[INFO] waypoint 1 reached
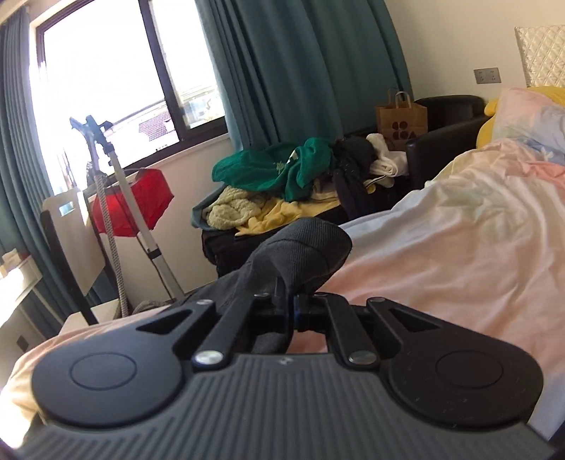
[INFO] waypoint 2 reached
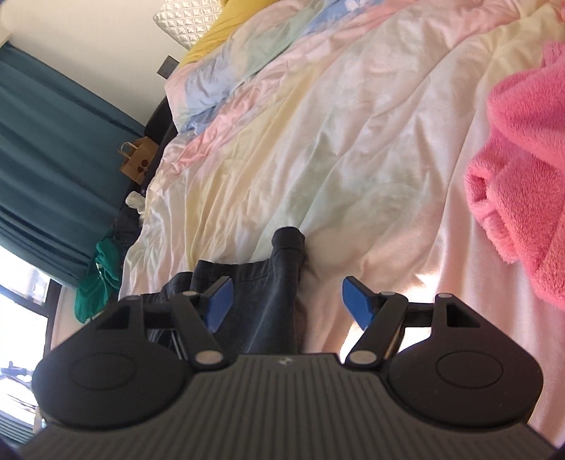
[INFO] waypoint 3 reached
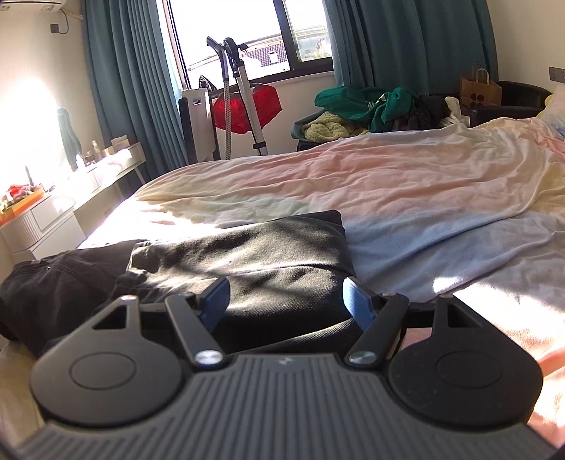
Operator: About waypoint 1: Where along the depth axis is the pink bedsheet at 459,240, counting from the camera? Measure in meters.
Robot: 0.331 m
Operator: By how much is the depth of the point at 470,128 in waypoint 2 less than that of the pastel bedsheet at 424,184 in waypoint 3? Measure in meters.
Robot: 0.264 m
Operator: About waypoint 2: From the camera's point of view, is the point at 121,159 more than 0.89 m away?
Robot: Yes
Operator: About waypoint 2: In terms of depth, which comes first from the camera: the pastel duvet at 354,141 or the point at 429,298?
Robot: The point at 429,298
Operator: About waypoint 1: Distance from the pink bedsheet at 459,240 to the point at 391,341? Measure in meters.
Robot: 0.347 m
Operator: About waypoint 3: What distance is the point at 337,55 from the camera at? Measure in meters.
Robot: 1.422 m
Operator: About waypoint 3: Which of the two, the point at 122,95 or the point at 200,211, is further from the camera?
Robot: The point at 122,95
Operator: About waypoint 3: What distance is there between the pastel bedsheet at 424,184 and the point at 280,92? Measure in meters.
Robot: 1.528 m
